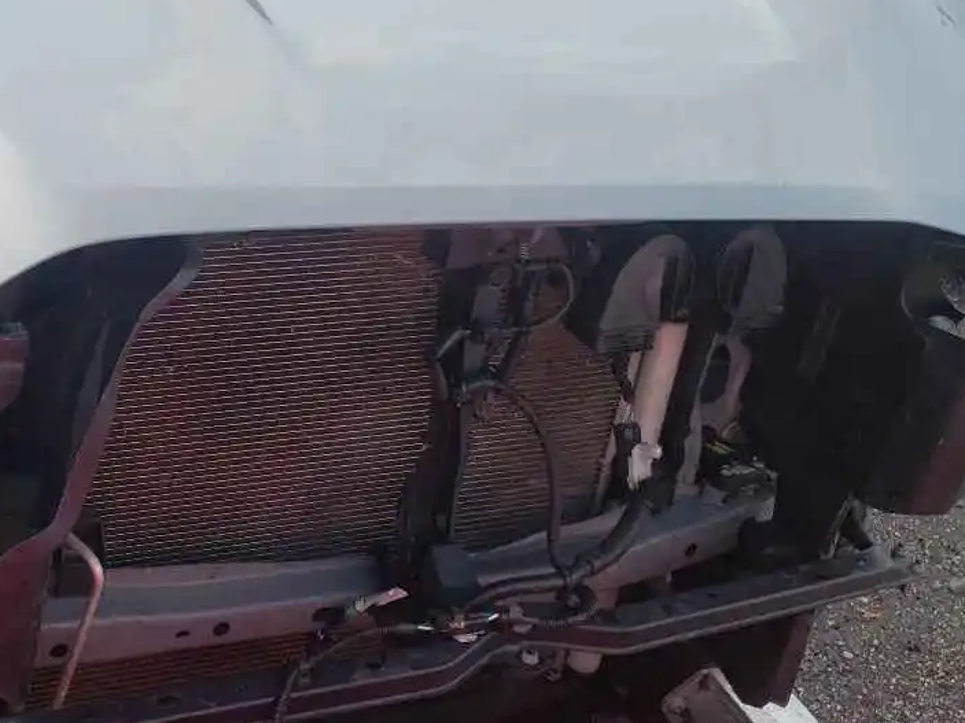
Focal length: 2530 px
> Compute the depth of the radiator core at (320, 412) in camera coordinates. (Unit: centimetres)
216.8
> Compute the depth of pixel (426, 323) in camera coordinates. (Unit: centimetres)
218.4
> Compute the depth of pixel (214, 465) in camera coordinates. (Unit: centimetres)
213.9
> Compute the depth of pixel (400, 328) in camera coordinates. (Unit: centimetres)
217.5
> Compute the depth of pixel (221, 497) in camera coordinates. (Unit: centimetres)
215.5
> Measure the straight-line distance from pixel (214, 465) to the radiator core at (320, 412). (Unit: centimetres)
10.5
